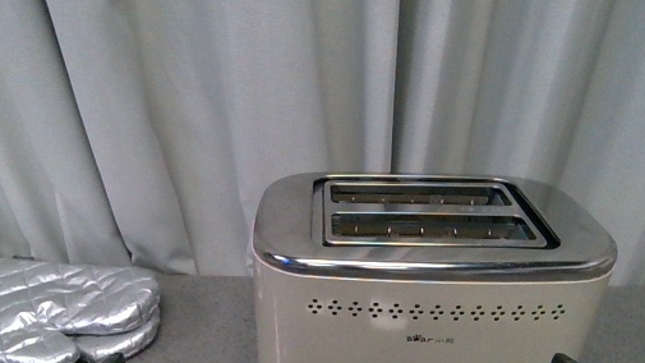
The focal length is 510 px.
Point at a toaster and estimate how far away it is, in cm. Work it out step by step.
Location: (419, 301)
Opposite edges: (256, 306), (595, 311)
Span in pixels = √((595 − 256)² + (311 − 306)²) = 339 px
Real span ≈ 23.1 cm
Depth = focal length × real span / span in pixels = 510 × 23.1 / 339 = 34.8 cm
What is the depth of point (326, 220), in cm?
36.6
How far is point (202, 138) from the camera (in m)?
0.57
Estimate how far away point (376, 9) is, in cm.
47.8
